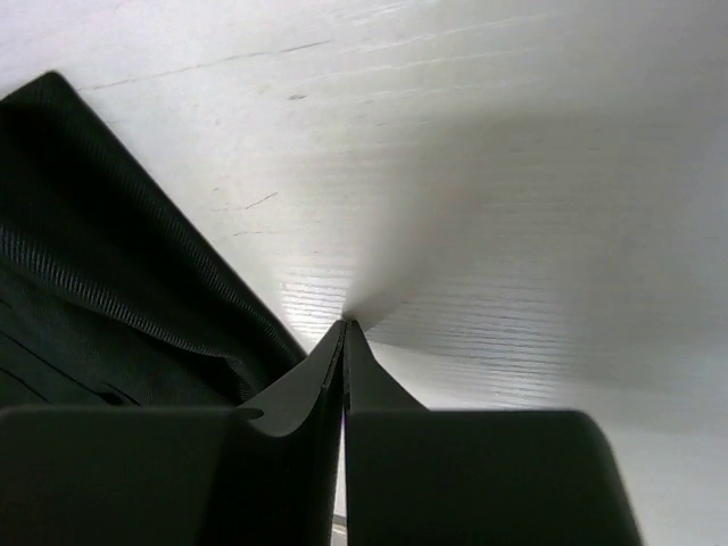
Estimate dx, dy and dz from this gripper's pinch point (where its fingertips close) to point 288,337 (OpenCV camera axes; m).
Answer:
(-0.022, 0.005, 0.015)

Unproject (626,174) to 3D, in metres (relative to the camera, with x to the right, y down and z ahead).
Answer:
(0.047, -0.019, 0.079)

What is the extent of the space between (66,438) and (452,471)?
2.8 centimetres

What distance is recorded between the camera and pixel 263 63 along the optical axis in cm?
8.5

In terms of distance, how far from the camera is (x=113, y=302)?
0.14 m

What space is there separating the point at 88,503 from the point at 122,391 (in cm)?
18.8

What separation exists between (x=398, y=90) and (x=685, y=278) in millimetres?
71

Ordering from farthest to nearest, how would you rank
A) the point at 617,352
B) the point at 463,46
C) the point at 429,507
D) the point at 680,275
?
the point at 617,352 > the point at 680,275 > the point at 463,46 > the point at 429,507

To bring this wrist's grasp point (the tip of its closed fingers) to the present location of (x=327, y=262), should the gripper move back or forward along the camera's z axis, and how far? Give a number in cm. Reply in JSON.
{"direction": "back", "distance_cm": 2.3}

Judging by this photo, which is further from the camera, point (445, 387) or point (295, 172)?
point (445, 387)

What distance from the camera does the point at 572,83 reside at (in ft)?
0.23

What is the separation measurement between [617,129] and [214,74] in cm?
7.7

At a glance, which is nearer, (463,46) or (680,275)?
(463,46)

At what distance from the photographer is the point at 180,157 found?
112mm

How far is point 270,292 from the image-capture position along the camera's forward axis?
148mm

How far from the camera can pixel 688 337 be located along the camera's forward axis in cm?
10.4

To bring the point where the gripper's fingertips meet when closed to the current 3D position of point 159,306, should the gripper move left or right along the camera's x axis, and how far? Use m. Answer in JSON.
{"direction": "left", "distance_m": 0.061}

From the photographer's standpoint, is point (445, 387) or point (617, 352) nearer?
point (617, 352)

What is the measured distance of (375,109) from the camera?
85mm

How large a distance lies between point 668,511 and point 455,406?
10.2 centimetres

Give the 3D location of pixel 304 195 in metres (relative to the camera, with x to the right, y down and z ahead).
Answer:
(-0.015, -0.021, 0.109)

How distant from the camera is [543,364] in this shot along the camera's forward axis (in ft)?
0.43

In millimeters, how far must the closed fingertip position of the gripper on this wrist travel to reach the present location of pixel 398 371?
27

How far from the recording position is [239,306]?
0.497 feet

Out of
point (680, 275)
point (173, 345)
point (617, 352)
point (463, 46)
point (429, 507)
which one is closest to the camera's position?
point (429, 507)

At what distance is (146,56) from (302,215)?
0.157ft

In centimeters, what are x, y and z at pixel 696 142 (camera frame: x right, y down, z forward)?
(5.4, -2.2, 7.1)
